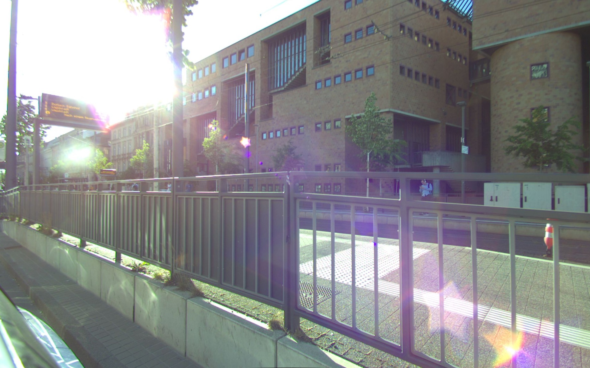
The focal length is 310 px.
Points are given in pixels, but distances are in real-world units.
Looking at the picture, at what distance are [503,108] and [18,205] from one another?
1202 inches

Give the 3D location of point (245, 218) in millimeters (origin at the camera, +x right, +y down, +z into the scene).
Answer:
(-2178, 1674, 14912)

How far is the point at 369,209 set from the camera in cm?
1473

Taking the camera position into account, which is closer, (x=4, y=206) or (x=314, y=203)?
(x=4, y=206)

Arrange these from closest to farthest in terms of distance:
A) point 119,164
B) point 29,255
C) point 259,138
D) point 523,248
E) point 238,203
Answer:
1. point 29,255
2. point 523,248
3. point 238,203
4. point 259,138
5. point 119,164

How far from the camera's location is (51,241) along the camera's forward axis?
210 inches

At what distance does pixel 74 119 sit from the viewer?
8.60 m

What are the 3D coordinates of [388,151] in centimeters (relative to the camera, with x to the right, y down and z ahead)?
(752, -235, 2358)

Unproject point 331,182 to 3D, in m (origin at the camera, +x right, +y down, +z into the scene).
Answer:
(4.17, -0.04, 31.40)

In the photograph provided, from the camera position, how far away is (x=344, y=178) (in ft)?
99.7

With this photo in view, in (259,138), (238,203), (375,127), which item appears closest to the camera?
(375,127)

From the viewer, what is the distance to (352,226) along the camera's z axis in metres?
11.4

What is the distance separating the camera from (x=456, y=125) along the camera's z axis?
34.3 metres

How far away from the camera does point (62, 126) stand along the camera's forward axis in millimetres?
8496

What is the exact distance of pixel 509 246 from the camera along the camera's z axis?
7.42m

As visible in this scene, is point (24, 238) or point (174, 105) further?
point (24, 238)

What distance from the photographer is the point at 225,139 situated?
4501 centimetres

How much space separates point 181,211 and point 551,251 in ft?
59.9

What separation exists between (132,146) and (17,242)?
63.4 metres

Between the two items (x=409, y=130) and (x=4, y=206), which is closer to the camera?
(x=4, y=206)

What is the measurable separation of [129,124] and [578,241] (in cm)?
7315

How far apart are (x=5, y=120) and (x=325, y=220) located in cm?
1523

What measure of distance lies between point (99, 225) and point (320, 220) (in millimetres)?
10258
